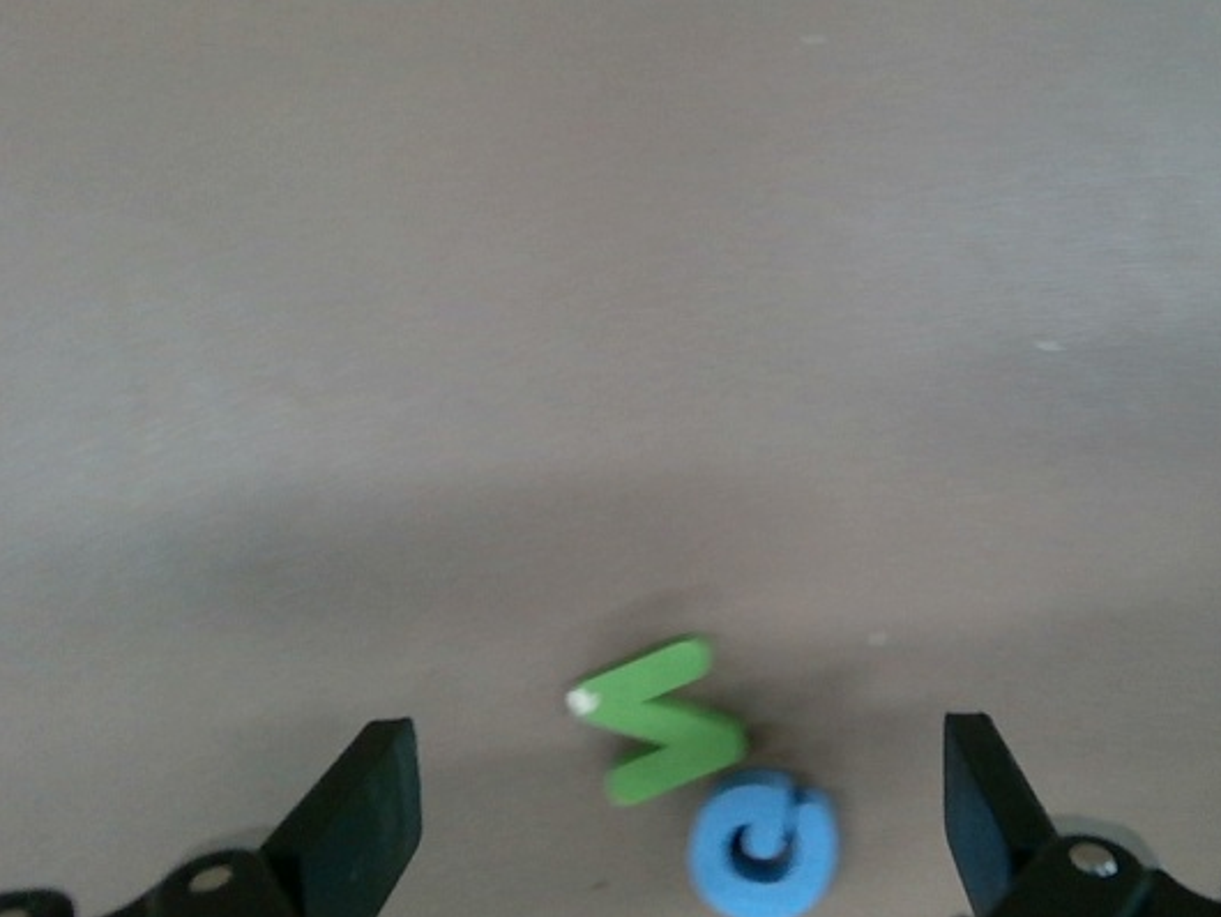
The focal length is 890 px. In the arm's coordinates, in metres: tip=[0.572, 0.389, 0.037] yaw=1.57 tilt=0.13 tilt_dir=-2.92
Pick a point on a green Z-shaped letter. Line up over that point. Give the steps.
Green Z-shaped letter: pixel (696, 743)
Spot straight below the gripper: (693, 678)
Error right in the picture: about 0.001 m
Error up in the picture: about -0.015 m
Picture right, in the arm's axes = (cos(yaw), sin(yaw)) = (cos(1.57), sin(1.57)) = (0.001, 1.000)
Picture up, in the arm's axes = (-sin(yaw), cos(yaw)) = (-1.000, 0.001)
Move = error right * picture right + error up * picture up = 0.001 * (0.001, 1.000) + (-0.015) * (-1.000, 0.001) = (0.015, 0.001) m
Target = tip + move = (0.572, 0.389) + (0.015, 0.001) = (0.587, 0.390) m
Distance to move = sqrt(0.015^2 + 0.001^2) = 0.015 m
Lined up already (within 0.02 m)? 0.015 < 0.02, so yes
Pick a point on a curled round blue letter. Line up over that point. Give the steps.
Curled round blue letter: pixel (763, 842)
Spot straight below the gripper: (693, 678)
Error right in the picture: about 0.015 m
Error up in the picture: about -0.037 m
Picture right, in the arm's axes = (cos(yaw), sin(yaw)) = (cos(1.57), sin(1.57)) = (0.001, 1.000)
Picture up, in the arm's axes = (-sin(yaw), cos(yaw)) = (-1.000, 0.001)
Move = error right * picture right + error up * picture up = 0.015 * (0.001, 1.000) + (-0.037) * (-1.000, 0.001) = (0.037, 0.015) m
Target = tip + move = (0.572, 0.389) + (0.037, 0.015) = (0.609, 0.404) m
Distance to move = sqrt(0.037^2 + 0.015^2) = 0.040 m
Lined up already (within 0.02 m)? 0.040 >= 0.02, so no
